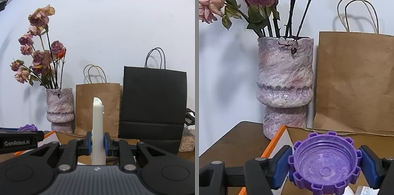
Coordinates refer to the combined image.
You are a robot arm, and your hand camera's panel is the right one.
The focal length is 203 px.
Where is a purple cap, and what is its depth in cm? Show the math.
Position in the image: (325, 166)
Edges: (289, 167), (359, 160)
Size in the image = √((359 − 289)² + (167 − 160)²) = 70 px
True size ≈ 4.8 cm
Depth = focal length × true size ÷ size in the image = 203 × 4.8 ÷ 70 = 13.9 cm
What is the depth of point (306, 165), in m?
0.137
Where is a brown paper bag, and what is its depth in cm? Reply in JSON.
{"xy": [360, 82], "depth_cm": 44.3}
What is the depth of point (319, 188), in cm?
11.7
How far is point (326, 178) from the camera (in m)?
0.128
